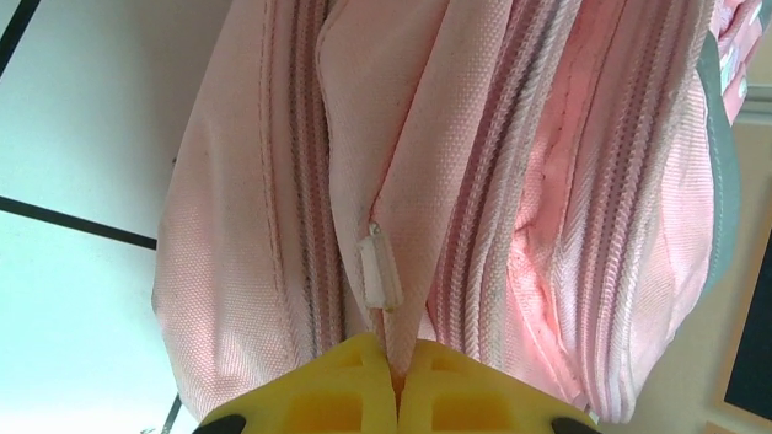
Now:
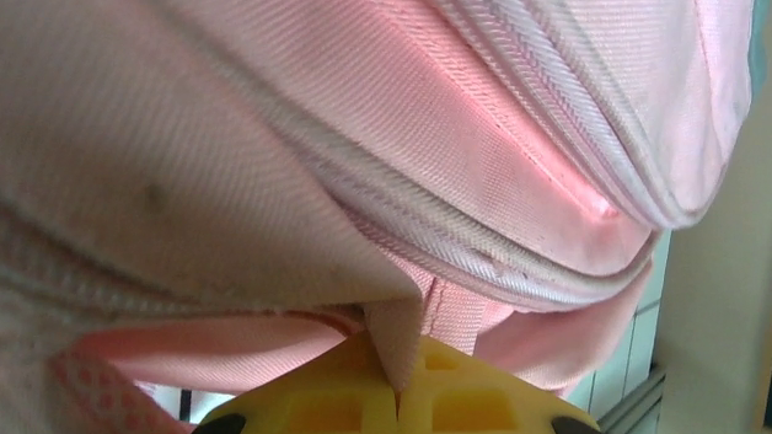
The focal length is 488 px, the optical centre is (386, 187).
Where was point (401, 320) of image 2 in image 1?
moved
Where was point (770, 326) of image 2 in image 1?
out of view
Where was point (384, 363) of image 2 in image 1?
on the gripper
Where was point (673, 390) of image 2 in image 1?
out of view
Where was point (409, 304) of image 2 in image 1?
moved
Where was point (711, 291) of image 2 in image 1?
out of view
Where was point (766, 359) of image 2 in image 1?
out of view
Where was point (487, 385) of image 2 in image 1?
on the gripper
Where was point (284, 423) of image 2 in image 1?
on the gripper
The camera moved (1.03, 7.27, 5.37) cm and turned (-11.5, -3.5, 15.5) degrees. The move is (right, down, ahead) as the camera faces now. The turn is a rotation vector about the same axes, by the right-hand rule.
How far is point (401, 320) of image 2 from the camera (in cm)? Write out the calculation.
In image 1: it moved, so can't triangulate
Estimated depth ≈ 8.1 cm
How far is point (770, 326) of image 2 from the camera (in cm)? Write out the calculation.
In image 1: out of view, so can't triangulate
Estimated depth ≈ 58.9 cm
